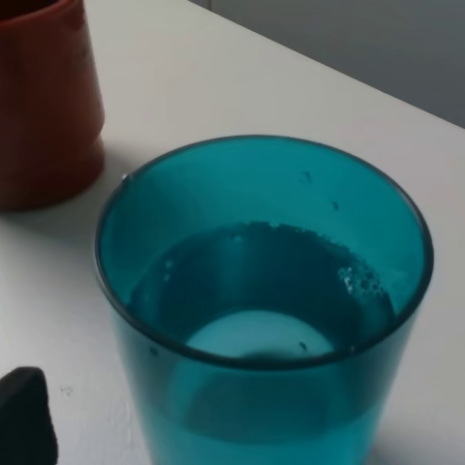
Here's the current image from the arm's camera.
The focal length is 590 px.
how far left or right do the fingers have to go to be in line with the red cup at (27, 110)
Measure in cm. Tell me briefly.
Roughly 9.3 cm left.
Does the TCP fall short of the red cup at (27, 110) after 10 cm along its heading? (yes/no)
Yes.
